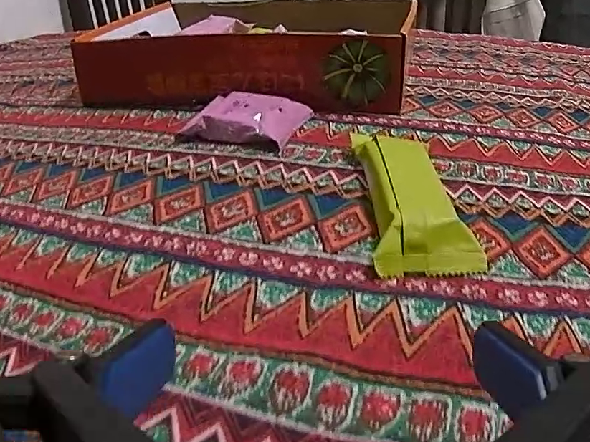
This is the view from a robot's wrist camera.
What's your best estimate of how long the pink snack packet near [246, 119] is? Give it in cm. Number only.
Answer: 8.1
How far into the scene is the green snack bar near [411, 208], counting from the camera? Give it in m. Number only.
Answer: 0.264
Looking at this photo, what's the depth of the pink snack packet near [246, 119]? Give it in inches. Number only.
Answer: 15.1
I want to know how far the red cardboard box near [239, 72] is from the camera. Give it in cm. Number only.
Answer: 44.4
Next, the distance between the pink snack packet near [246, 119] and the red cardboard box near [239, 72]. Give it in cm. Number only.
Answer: 7.9
